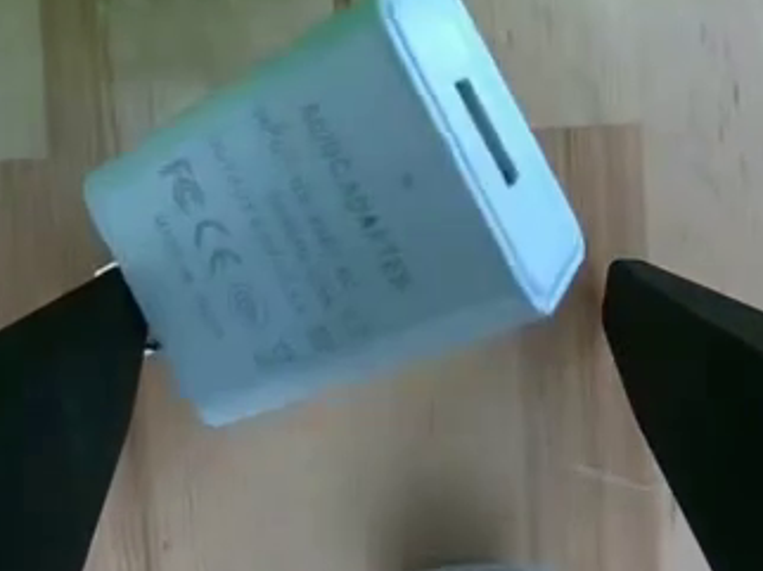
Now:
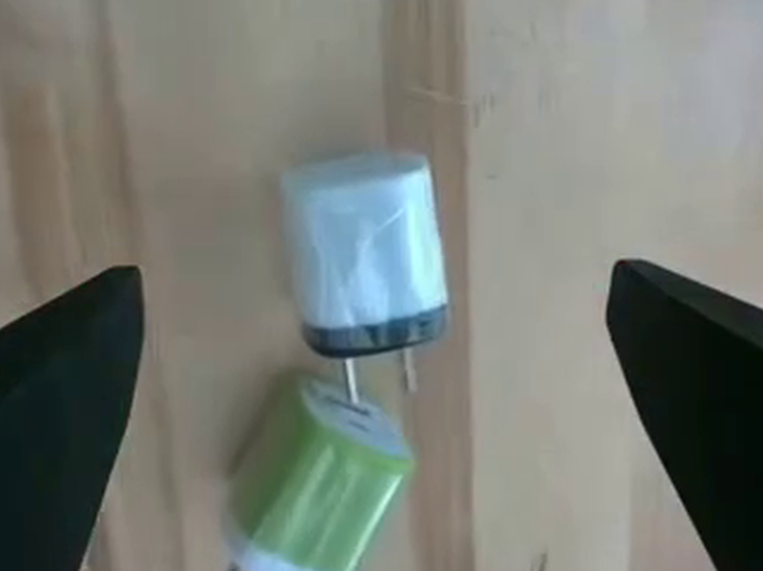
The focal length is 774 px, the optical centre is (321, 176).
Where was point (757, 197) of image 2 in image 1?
out of view
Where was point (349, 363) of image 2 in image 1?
out of view
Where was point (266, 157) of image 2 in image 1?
[348, 555]
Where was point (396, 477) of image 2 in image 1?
out of view
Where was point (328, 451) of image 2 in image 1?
out of view
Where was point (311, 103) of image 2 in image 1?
[415, 480]
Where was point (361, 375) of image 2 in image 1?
out of view
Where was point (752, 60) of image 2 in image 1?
out of view
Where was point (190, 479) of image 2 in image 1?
out of view
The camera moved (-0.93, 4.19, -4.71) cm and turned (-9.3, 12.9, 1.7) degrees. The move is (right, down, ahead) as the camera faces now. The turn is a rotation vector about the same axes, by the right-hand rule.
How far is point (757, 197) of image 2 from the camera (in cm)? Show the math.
Same point in image 1: out of view, so can't triangulate
Depth by eye ≈ 19.3 cm
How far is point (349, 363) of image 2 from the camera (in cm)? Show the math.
Same point in image 1: out of view, so can't triangulate
Depth by eye ≈ 17.9 cm
